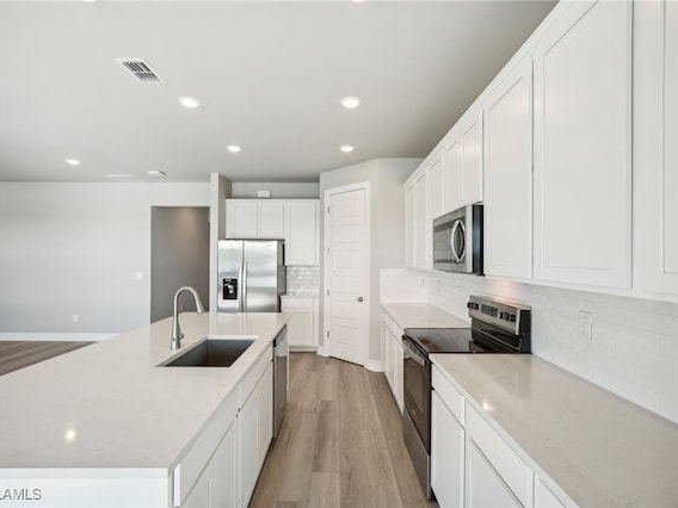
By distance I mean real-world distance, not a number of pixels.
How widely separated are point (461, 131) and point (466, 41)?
19.9 inches

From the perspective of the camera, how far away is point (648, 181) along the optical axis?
875mm

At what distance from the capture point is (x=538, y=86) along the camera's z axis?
4.46 feet

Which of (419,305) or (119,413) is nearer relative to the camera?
(119,413)

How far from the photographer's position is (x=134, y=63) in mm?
2273

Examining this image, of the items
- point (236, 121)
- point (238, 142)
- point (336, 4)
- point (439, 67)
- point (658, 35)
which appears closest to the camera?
point (658, 35)

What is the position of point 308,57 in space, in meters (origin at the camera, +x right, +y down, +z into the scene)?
(-0.19, -1.25, 2.20)

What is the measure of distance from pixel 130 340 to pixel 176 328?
400 mm

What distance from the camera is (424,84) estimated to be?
2535mm

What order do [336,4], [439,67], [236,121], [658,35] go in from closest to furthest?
[658,35]
[336,4]
[439,67]
[236,121]

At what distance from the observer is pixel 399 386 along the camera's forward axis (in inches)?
117

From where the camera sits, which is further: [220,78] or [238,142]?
[238,142]

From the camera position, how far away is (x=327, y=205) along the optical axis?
504 centimetres

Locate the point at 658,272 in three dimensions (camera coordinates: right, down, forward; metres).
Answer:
(0.79, 0.05, 0.85)

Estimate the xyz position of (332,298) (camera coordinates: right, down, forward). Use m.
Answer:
(-0.09, 0.64, 4.92)

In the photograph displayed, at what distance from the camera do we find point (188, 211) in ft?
22.9

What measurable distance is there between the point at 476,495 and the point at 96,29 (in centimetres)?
297

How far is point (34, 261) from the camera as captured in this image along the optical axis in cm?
594

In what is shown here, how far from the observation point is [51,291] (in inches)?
233

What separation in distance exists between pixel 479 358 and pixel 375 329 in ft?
8.55

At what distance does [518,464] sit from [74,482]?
1.24 m

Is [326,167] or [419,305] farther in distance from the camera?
[326,167]

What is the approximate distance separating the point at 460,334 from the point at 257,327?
149cm
